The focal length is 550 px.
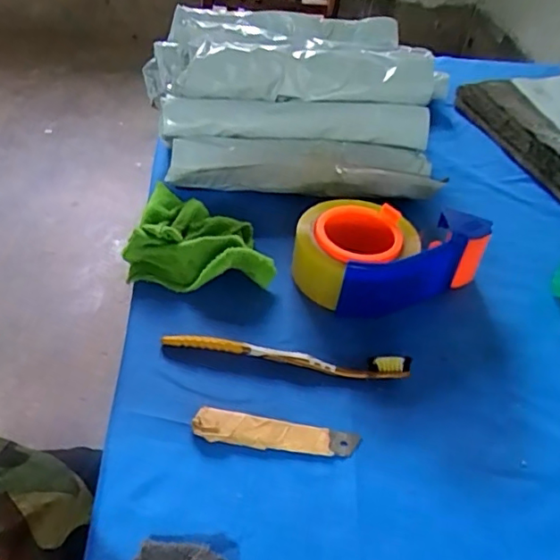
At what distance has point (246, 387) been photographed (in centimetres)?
40.4

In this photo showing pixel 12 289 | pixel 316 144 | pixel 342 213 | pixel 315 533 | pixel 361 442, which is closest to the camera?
pixel 315 533

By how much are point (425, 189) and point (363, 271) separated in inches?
6.79

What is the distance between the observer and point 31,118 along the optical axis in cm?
186.6

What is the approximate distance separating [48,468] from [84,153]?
1.496 metres

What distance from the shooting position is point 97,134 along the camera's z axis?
184.8 centimetres

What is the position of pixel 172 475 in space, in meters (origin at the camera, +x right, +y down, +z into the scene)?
(-0.068, 0.123, 0.349)

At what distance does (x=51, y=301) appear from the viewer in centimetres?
127.5

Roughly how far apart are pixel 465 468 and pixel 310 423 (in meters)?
0.107

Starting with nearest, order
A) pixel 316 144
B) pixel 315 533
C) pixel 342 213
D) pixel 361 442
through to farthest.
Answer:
pixel 315 533 → pixel 361 442 → pixel 342 213 → pixel 316 144

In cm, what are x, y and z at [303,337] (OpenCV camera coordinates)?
(1.8, 4.5, 44.2)

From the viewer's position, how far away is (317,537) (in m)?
0.332

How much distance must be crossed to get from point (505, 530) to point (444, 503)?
3.8cm

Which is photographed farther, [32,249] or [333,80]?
[32,249]

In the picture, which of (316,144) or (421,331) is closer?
(421,331)

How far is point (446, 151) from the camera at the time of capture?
2.213 feet

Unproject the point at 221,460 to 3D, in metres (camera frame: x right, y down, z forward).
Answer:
(-0.038, 0.118, 0.362)

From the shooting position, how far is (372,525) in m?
0.343

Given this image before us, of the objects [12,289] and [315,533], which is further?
[12,289]

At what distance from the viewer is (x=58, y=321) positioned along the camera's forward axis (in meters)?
1.239

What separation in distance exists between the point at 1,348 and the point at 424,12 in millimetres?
2105

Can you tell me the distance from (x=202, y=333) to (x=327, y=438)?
0.403 ft

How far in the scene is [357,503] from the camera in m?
0.352
